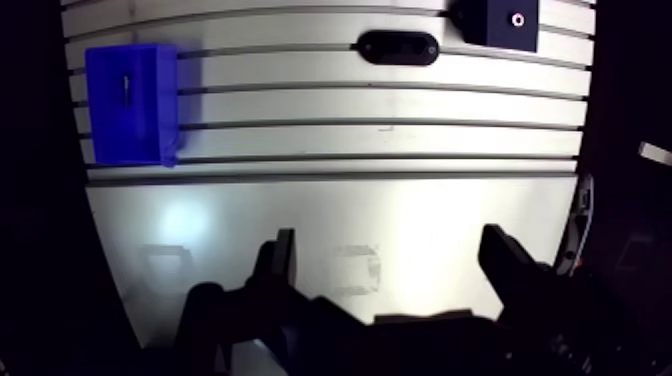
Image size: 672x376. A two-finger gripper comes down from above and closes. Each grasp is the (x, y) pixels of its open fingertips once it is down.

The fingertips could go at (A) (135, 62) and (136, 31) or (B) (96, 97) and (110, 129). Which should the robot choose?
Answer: A

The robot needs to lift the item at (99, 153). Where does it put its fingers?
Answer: [[152, 102], [182, 83]]

